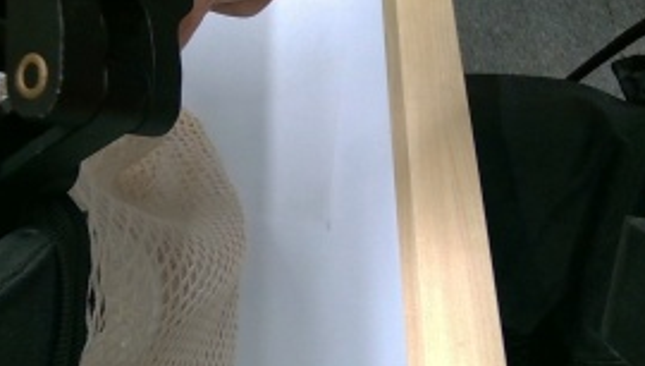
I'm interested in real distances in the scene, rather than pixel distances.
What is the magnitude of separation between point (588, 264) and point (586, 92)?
15.4cm

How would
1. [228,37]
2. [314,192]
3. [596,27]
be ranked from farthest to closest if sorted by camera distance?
[596,27] > [228,37] > [314,192]

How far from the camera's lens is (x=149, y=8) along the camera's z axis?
0.223 feet

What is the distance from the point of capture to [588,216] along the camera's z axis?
1.281 ft

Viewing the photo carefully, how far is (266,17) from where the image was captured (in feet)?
1.146

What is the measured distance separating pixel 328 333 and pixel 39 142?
21.3cm

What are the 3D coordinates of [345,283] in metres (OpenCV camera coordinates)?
(0.011, 0.052, 0.266)

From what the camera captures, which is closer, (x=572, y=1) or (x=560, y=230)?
(x=560, y=230)

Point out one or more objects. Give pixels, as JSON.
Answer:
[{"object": "net bag", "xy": [161, 314]}]

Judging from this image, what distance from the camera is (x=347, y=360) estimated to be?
0.818 ft

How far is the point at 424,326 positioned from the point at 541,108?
248 mm

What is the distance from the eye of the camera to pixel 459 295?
0.906ft

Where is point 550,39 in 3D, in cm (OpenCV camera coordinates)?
(46.8, -29.3, 109.1)

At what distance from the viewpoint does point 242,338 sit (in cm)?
25.6

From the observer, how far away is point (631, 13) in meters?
1.114

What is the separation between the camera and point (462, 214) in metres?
0.296

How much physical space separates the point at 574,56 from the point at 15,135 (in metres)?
1.172

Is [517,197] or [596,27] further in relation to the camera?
[596,27]
